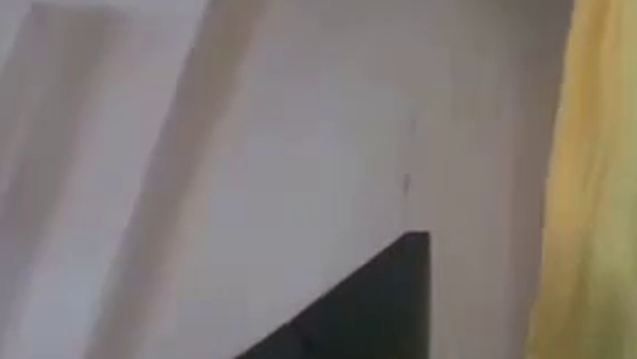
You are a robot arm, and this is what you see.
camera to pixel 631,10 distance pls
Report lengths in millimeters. Its depth is about 138 millimeters.
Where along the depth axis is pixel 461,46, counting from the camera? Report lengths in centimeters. I'd estimate 14.9 centimeters.
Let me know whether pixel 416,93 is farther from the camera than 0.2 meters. No
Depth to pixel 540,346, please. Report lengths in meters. Close to 0.123 meters.
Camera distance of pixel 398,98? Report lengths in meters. It's about 0.149 meters away.
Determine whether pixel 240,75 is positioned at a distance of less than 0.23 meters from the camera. Yes
